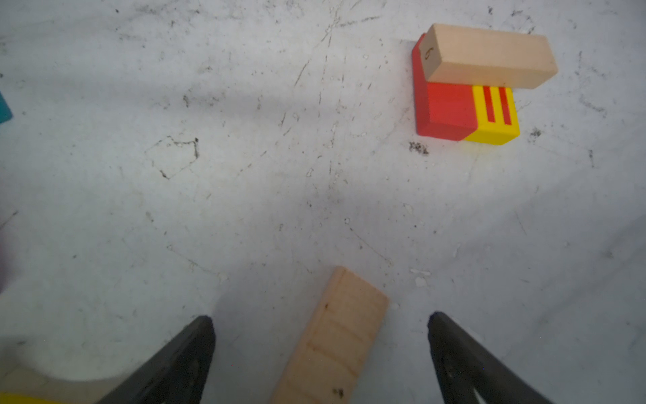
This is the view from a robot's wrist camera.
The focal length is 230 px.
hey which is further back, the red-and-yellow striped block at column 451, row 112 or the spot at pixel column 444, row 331 The red-and-yellow striped block at column 451, row 112
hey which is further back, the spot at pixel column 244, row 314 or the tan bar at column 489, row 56 The tan bar at column 489, row 56
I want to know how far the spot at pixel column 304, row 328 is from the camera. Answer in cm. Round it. 11 cm
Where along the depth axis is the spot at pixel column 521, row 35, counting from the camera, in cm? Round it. 13 cm
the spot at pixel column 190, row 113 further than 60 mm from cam Yes
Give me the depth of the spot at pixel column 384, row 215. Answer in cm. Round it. 12 cm
